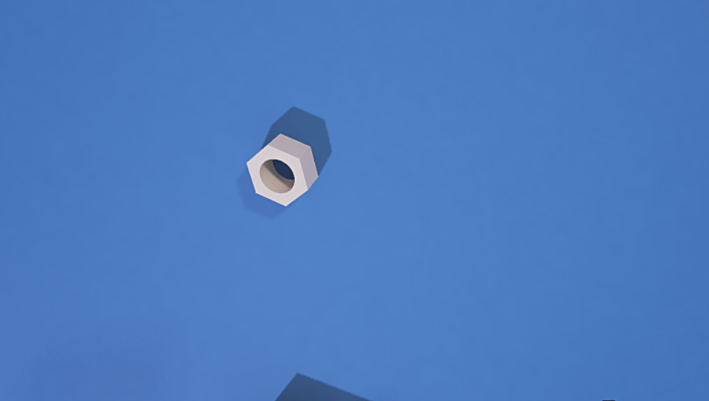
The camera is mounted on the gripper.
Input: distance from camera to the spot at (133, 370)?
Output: 220 millimetres or so.
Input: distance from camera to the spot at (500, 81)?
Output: 118 millimetres or so.
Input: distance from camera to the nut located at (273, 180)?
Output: 145 millimetres or so.
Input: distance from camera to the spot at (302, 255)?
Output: 161 millimetres or so.
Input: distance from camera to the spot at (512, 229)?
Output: 136 millimetres or so.
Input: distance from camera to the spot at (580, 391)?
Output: 155 millimetres or so.
